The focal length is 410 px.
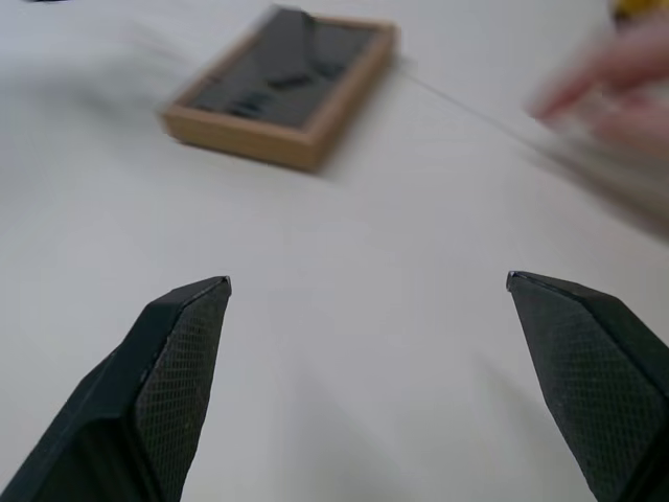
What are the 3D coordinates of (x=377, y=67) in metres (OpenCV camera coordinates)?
(0.036, -0.136, 0.304)

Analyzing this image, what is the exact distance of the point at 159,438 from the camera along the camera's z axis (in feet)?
0.204

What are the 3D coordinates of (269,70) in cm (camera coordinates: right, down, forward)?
(-4.3, -12.8, 29.2)

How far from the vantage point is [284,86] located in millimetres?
279

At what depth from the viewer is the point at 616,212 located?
0.217 meters

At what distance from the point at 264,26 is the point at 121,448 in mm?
347

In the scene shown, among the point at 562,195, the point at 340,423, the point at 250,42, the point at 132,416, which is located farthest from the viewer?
the point at 250,42

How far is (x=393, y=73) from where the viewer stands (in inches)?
12.50

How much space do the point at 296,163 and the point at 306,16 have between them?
0.529 ft

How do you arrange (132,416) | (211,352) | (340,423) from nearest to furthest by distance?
(132,416)
(211,352)
(340,423)

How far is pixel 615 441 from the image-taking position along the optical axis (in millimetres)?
64

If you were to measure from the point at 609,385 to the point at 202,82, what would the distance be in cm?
30.0

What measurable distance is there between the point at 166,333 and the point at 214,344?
0.075 feet

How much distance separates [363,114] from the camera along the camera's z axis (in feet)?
0.950

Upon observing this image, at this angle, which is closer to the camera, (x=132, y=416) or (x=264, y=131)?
(x=132, y=416)

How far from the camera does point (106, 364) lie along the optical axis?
6.5 cm

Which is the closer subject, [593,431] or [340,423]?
[593,431]

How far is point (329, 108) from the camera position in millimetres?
259

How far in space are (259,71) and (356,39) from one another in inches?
3.13

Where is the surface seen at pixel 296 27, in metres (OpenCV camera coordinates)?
(-0.026, -0.177, 0.326)

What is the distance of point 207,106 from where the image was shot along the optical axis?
0.894ft

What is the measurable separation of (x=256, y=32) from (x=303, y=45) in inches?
1.86

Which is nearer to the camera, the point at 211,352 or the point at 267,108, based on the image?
the point at 211,352
